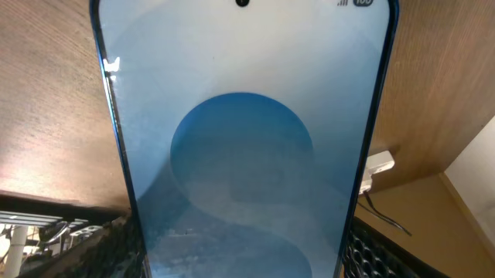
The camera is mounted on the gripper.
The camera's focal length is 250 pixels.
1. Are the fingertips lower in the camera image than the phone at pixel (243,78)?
yes
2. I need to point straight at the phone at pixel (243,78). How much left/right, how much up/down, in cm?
left: 0.0 cm / up: 5.6 cm
